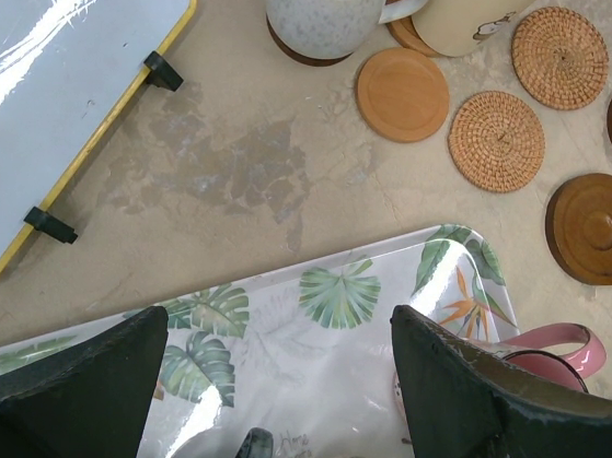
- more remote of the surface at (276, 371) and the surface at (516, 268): the surface at (516, 268)
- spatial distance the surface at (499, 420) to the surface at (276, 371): 29.0 cm
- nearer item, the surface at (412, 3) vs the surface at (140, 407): the surface at (140, 407)
